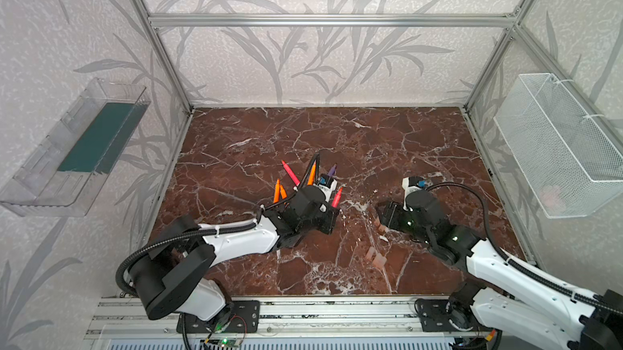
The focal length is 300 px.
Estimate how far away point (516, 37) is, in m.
0.97
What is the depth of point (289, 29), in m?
1.02
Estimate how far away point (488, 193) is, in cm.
98.4
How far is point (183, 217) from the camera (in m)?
0.48
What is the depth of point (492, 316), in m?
0.60
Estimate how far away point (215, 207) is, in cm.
95.2
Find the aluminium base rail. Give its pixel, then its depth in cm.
(277, 327), 74.2 cm
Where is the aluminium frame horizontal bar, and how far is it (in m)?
(154, 20), 0.954 m
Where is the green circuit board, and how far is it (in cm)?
(212, 342), 71.9 cm
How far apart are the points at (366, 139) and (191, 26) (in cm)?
73.7
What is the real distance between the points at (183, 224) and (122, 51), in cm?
66.3
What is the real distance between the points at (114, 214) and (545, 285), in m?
1.01
